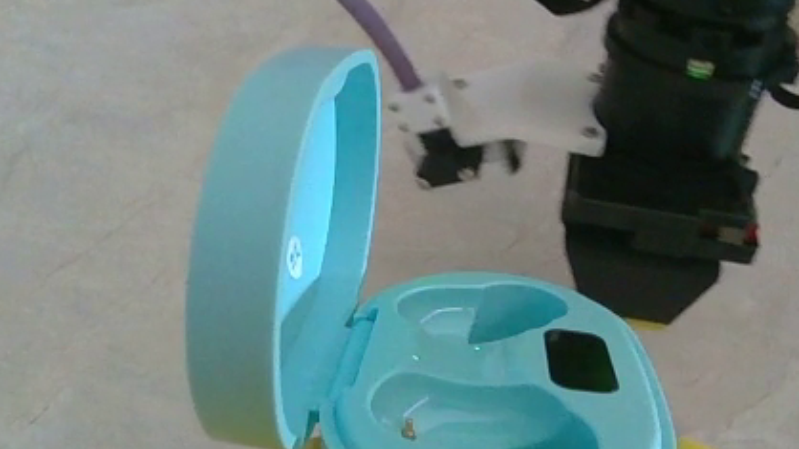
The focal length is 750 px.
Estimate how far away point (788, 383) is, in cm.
38.4
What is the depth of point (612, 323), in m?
0.104
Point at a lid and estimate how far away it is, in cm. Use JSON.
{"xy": [289, 188], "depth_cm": 6.5}
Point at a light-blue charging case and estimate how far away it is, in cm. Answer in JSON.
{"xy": [490, 409], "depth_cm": 8.5}
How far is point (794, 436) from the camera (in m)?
0.362
